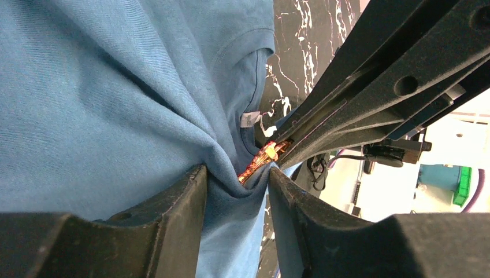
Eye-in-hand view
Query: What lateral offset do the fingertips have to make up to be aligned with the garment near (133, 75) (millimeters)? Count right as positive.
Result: -53
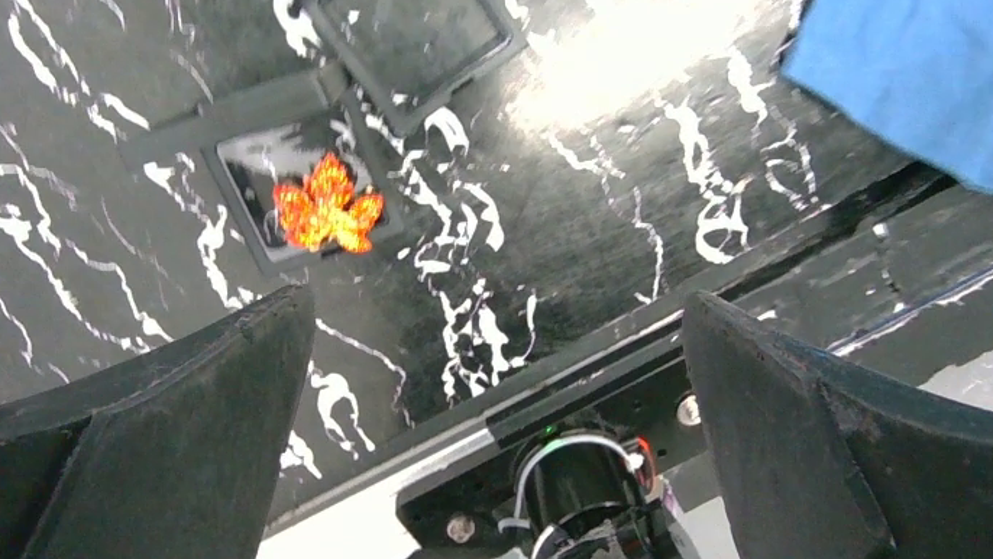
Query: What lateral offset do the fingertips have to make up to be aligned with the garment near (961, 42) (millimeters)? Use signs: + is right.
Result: 223
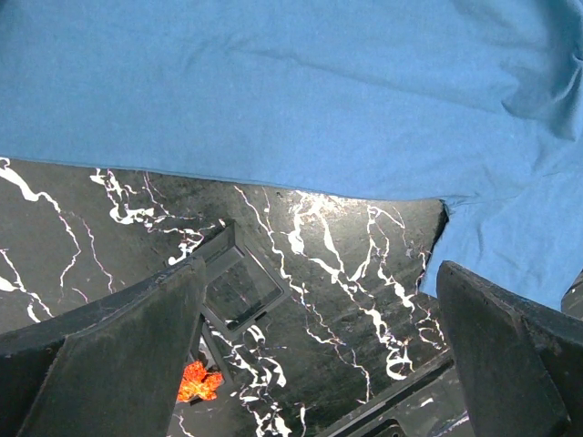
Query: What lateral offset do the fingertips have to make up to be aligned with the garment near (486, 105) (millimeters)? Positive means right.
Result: 144
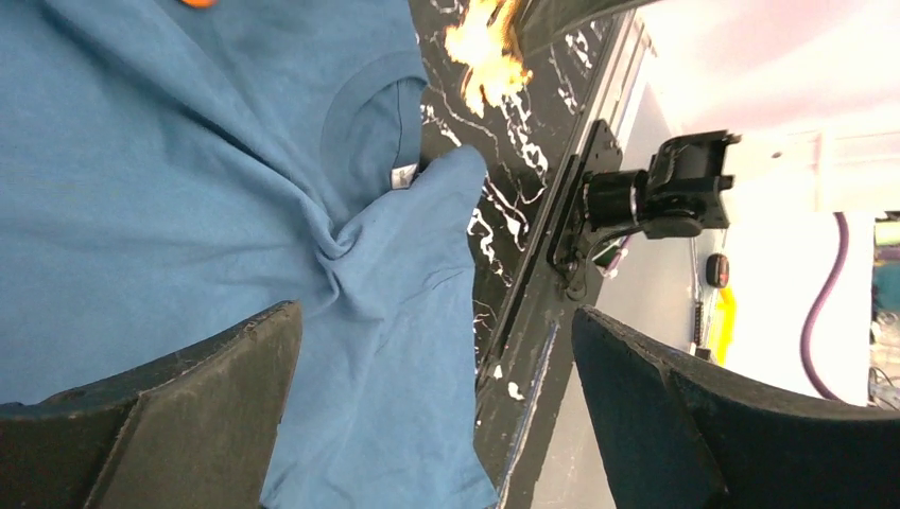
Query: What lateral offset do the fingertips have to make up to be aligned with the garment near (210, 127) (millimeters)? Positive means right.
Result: -109
